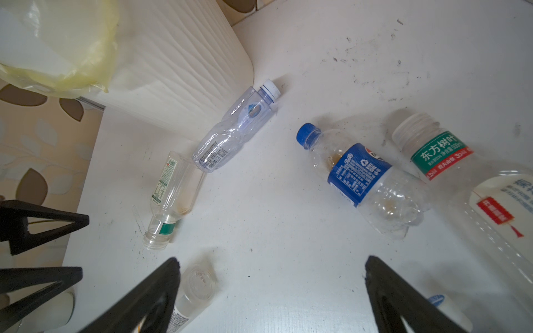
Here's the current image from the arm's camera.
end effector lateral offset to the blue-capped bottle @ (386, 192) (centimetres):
right 10.7
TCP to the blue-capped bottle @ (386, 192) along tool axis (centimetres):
8.5
